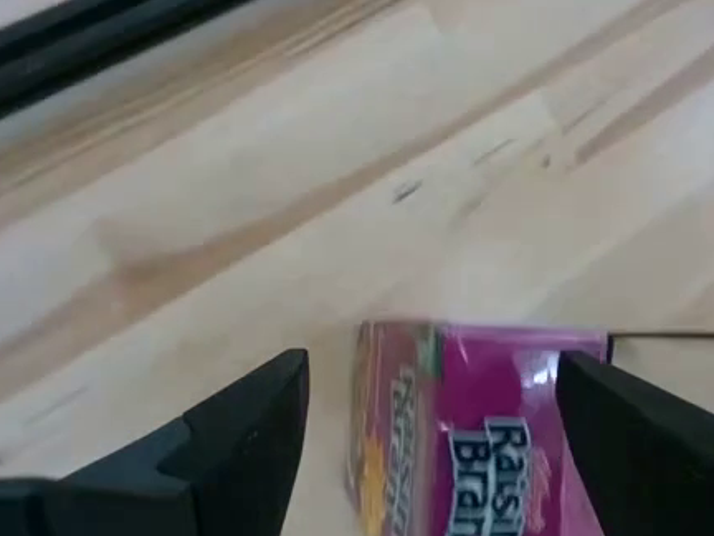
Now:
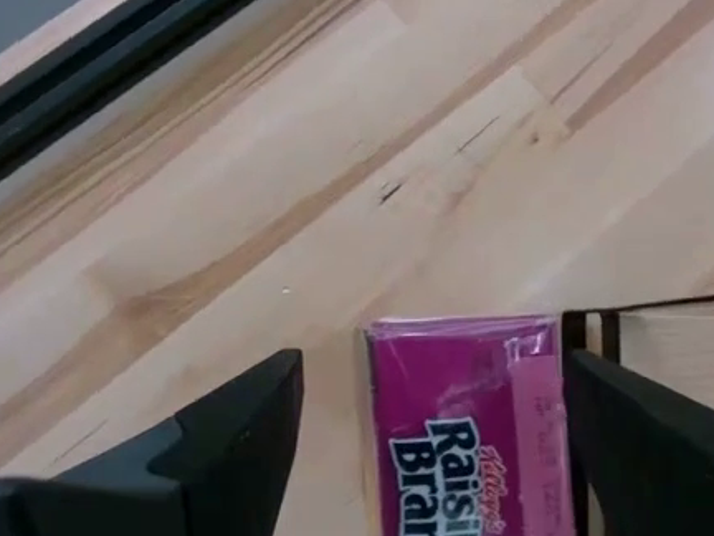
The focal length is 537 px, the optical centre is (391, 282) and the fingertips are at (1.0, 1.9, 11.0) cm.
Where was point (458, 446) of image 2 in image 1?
[511, 447]
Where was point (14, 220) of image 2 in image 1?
[15, 162]
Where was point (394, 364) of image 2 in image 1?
[460, 362]
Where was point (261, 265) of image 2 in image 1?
[272, 247]
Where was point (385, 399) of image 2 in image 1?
[448, 395]
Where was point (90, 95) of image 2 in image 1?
[113, 46]
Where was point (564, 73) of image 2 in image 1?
[579, 106]
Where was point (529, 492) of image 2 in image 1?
[569, 495]
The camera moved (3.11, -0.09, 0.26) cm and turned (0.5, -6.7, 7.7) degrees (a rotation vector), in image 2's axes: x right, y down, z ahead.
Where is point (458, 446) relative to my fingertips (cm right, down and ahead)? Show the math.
In image 1: (511, 447)
Lens distortion: small
With the camera's turn undone = (511, 447) rotated by (-0.5, 6.7, -7.7) degrees = (602, 436)
Disparity in x = 602 - 458 = 144 px
Pixels from centre = 602 - 391 = 211 px
Depth = (focal length * move right - pixels from centre * move ahead) / disparity = (537 * 3.11 - 211 * 0.26) / 144 = (1670.07 - 54.86) / 144 = 1615.21 / 144 = 11.2 cm
Right of the camera = (x - centre x) * depth / focal length = (458 - 391) * 11.2 / 537 = 1.4 cm
Down from the camera = (y - centre y) * depth / focal length = (446 - 282) * 11.2 / 537 = 3.4 cm
From the fingertips = (right, down, depth) - fingertips = (1.4, 3.4, 11.2) - (1.0, 1.9, 11.0) = (0.4, 1.5, 0.2) cm
Between the fingers? maybe
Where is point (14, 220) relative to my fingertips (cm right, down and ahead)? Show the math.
In image 1: (15, 162)
Lens distortion: small
With the camera's turn undone = (15, 162) rotated by (-0.5, 6.7, -7.7) degrees = (91, 219)
Disparity in x = 91 - 14 = 77 px
Pixels from centre = 91 - 391 = -300 px
Depth = (focal length * move right - pixels from centre * move ahead) / disparity = (537 * 3.11 - (-300) * 0.26) / 77 = (1670.07 - (-78)) / 77 = 1748.07 / 77 = 22.7 cm
Right of the camera: about -16.2 cm
Down from the camera: about -2.6 cm
From the fingertips = (right, down, depth) - fingertips = (-16.2, -2.6, 22.7) - (1.0, 1.9, 11.0) = (-17.2, -4.5, 11.7) cm
Between the fingers? no
